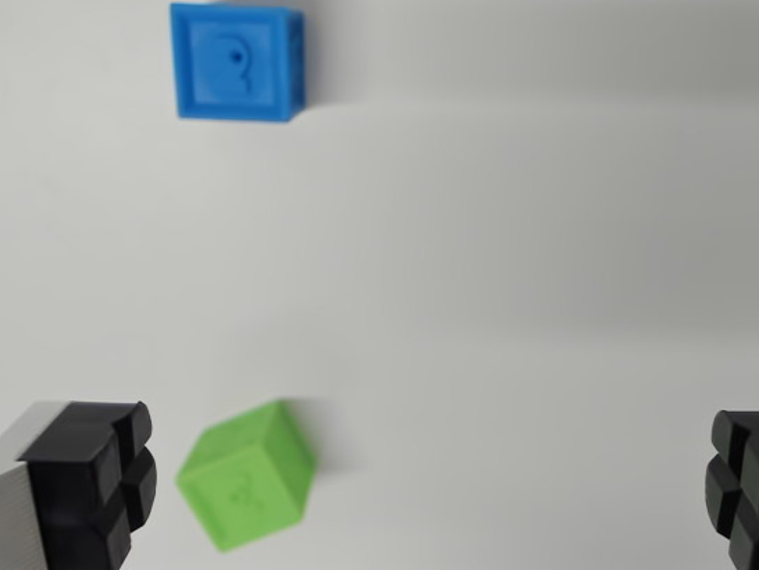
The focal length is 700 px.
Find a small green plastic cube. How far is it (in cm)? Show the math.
Position in the image: (249, 474)
Edges: (190, 507), (309, 447)
Size in pixels = sqrt((309 - 190)**2 + (507 - 447)**2) = 133 px
True size ~ 7.8 cm
Depth = focal length * true size / size in pixels = 700 * 7.8 / 133 = 41.1 cm
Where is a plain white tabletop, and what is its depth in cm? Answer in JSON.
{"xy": [574, 252], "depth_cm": 42.2}
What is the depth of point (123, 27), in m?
0.382
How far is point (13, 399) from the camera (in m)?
0.441
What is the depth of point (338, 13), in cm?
38.2
